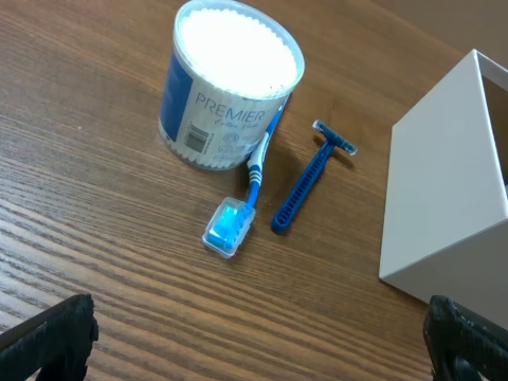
Which way is the box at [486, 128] from the fingertips, left or right, and how far, in millimetres?
=> 144 mm to the right
How much further along its pointing direction must the tool tip go to reach the level of the box, in millimetres?
=> 144 mm
